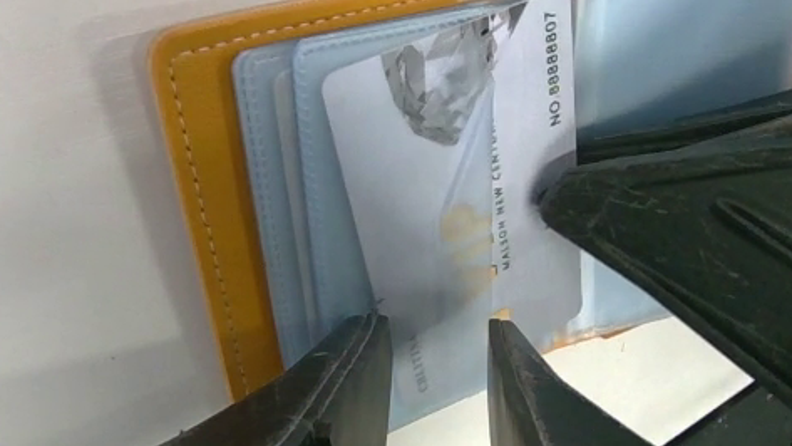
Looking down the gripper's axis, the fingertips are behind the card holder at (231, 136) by 10 millimeters.
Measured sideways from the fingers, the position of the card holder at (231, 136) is 33 millimeters to the left.
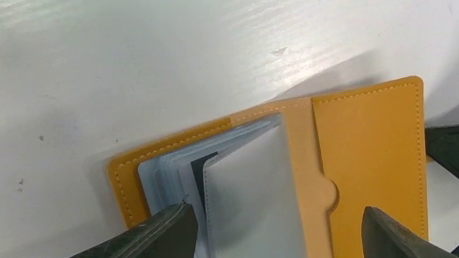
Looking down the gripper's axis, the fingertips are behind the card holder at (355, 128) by 63 millimeters.
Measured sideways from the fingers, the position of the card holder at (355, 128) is 37 millimeters to the right.
